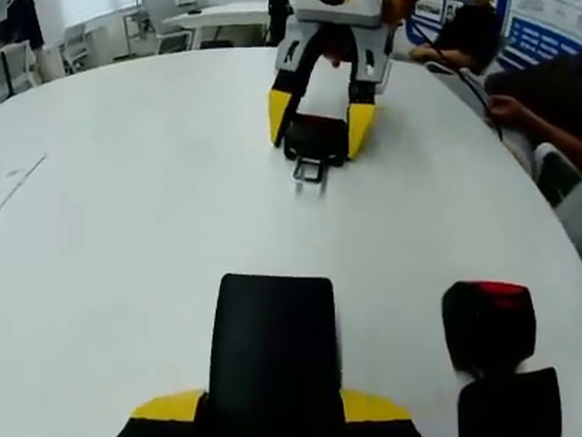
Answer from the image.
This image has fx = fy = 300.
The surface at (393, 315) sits 144 mm from the camera.
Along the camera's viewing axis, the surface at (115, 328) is 129 mm out.
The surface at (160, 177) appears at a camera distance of 220 mm.
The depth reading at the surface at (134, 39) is 3047 mm.
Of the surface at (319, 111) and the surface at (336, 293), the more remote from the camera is the surface at (319, 111).
